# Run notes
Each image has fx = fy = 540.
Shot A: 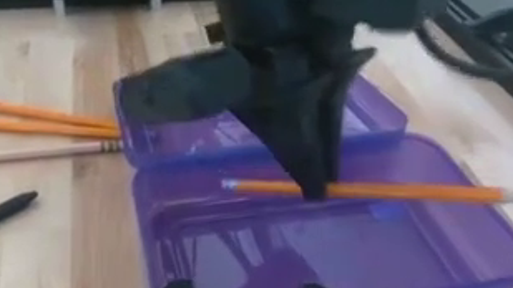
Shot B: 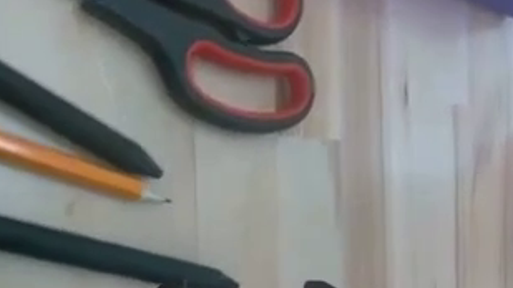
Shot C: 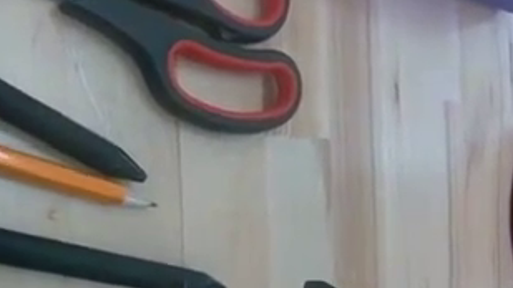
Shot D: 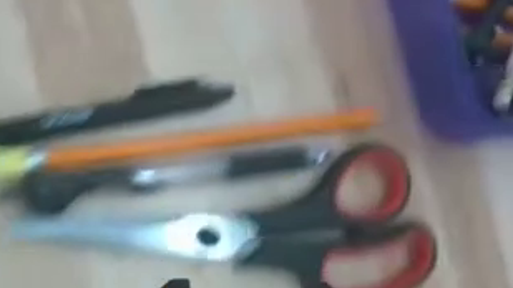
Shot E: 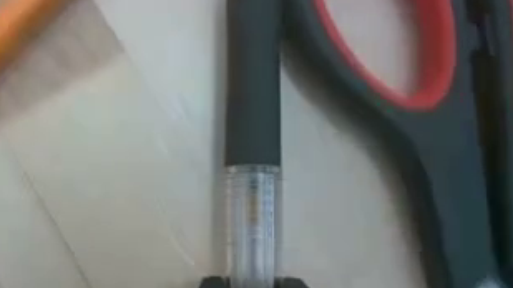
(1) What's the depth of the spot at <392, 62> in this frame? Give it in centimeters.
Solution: 12.3
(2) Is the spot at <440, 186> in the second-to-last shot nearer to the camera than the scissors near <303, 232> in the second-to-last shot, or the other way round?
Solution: scissors near <303, 232> in the second-to-last shot
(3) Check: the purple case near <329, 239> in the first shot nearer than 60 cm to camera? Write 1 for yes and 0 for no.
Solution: 1
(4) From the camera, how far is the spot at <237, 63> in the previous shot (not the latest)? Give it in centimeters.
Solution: 25.1
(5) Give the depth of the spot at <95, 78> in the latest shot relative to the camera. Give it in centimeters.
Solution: 10.7
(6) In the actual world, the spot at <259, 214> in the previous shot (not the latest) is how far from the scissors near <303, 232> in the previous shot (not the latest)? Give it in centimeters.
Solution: 2.1
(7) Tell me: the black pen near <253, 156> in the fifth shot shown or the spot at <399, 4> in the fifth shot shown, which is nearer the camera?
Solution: black pen near <253, 156> in the fifth shot shown
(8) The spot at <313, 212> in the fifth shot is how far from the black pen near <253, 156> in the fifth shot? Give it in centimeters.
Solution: 2.2
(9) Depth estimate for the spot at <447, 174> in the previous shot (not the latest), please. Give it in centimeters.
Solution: 29.4
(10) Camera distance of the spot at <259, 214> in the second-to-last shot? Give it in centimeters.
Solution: 23.3
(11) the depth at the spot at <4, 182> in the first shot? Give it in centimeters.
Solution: 37.5
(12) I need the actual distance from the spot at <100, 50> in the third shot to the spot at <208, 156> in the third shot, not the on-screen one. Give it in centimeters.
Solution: 5.6
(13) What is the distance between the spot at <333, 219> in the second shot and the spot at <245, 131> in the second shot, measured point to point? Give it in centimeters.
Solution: 7.0
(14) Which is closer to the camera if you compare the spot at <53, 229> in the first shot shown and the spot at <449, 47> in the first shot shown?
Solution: spot at <53, 229> in the first shot shown
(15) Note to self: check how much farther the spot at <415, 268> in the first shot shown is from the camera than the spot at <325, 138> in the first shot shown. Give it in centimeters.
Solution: 5.6
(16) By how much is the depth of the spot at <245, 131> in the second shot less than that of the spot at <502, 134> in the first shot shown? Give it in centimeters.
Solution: 27.5
